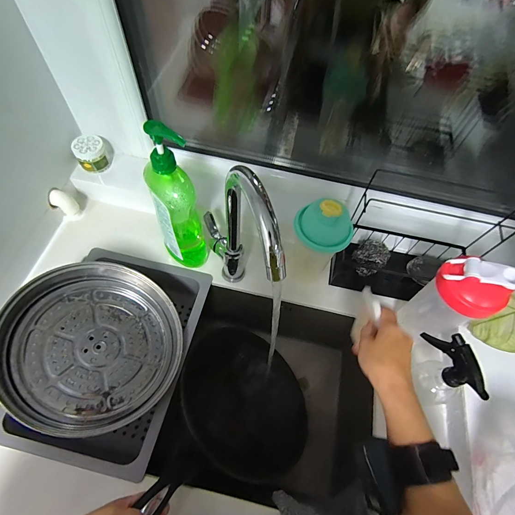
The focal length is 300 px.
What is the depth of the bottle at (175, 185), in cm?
51.2
